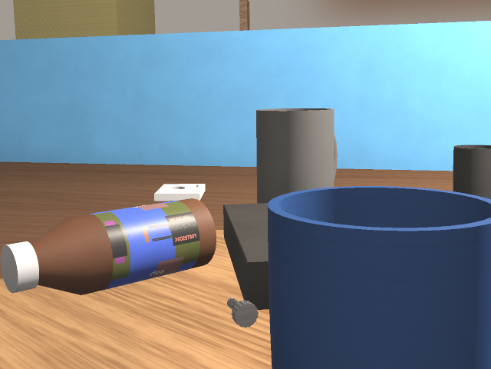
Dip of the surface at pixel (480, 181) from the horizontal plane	89°
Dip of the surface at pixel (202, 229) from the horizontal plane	72°
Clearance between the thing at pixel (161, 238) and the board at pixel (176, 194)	10in
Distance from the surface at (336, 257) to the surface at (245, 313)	6in
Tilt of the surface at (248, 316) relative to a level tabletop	90°
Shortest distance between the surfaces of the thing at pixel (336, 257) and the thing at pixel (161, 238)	4in
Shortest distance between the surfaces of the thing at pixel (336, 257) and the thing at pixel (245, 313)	1in
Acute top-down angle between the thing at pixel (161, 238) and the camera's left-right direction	40°
